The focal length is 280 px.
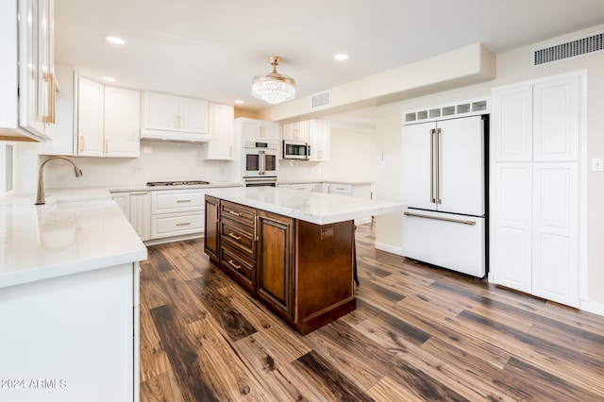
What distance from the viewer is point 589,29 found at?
7.97 feet

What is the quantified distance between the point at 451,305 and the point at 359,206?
1.33 m

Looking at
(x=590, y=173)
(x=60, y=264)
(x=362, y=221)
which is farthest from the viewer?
(x=362, y=221)

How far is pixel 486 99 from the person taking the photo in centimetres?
302

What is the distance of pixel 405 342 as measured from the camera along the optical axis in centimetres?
199

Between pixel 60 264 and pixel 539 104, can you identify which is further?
pixel 539 104

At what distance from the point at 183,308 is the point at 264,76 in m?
2.24

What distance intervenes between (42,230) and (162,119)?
144 inches

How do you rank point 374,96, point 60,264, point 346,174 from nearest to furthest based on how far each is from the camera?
point 60,264 → point 374,96 → point 346,174

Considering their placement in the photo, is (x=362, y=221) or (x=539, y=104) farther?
(x=362, y=221)

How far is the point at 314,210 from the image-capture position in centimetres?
189

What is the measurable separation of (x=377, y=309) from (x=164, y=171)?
4216 mm

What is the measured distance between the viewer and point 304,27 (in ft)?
8.15

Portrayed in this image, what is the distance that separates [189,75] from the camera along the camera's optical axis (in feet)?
12.0

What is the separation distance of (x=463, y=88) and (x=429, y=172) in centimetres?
100

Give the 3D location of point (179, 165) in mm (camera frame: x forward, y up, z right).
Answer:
(5133, 639, -2207)

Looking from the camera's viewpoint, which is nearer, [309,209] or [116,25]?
[309,209]

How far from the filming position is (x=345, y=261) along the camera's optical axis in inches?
92.2

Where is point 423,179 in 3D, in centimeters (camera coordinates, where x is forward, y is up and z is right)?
(354, 26, 151)

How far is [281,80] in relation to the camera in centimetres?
272

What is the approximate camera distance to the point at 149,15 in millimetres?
2307

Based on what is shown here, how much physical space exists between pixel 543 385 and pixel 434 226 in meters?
2.01

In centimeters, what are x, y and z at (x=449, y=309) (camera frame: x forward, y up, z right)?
(247, -94, 128)
